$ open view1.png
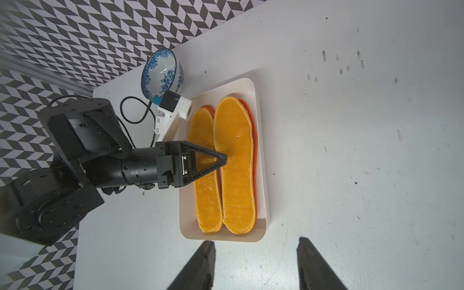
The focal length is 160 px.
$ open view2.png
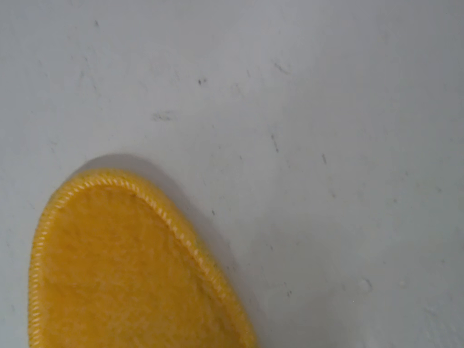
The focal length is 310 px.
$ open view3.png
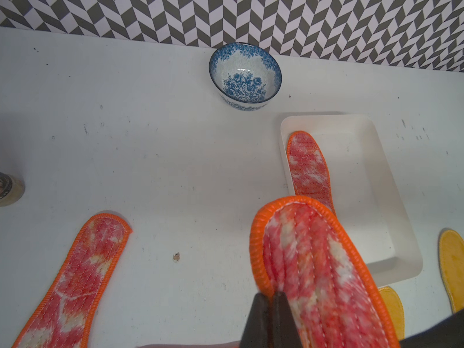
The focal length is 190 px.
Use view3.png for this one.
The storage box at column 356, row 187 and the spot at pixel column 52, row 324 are 47.7 centimetres apart.
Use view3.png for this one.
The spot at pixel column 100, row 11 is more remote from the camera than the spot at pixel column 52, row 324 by 12.6 centimetres.
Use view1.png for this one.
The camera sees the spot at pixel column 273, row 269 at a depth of 26.4 centimetres.
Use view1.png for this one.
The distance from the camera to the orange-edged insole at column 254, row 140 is 30.7 centimetres.
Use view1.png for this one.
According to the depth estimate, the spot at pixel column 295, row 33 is 31.5 centimetres from the camera.
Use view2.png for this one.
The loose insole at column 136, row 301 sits 8.0 centimetres from the camera.
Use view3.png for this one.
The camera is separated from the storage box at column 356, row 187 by 33.5 centimetres.
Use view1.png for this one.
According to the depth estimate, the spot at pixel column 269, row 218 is 27.0 centimetres from the camera.
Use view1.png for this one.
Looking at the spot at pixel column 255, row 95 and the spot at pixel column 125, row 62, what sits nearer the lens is the spot at pixel column 255, row 95.
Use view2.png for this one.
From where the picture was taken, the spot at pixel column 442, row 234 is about 8.1 centimetres away.
